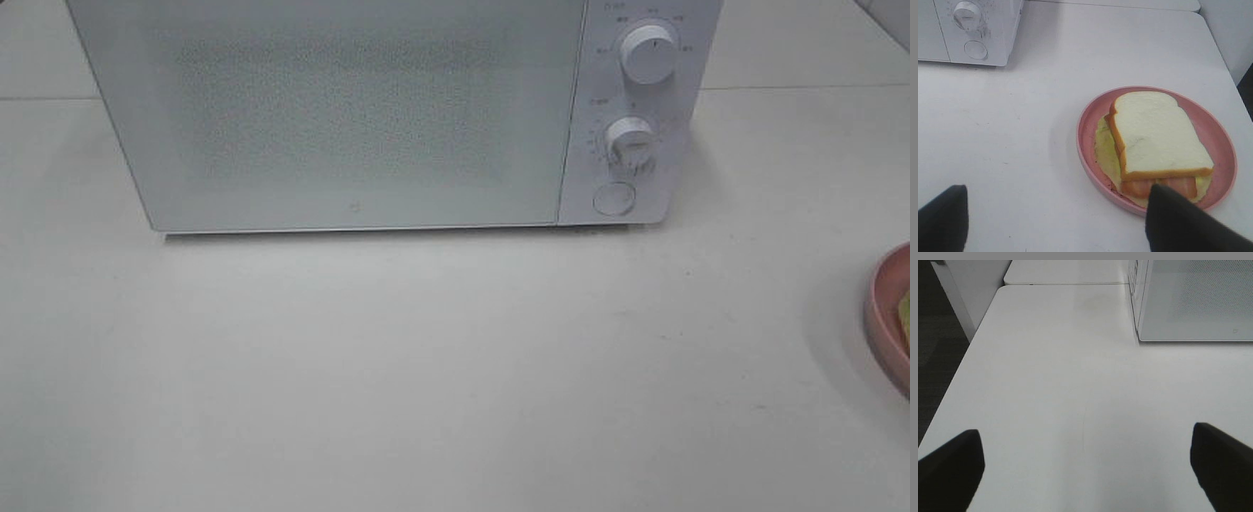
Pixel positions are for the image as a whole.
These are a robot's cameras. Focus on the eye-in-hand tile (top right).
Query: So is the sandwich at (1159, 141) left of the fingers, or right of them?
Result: right
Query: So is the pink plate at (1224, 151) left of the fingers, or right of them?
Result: right
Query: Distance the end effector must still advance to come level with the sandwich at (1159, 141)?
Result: approx. 24.8 cm
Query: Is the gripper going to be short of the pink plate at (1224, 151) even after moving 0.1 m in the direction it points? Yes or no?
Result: yes
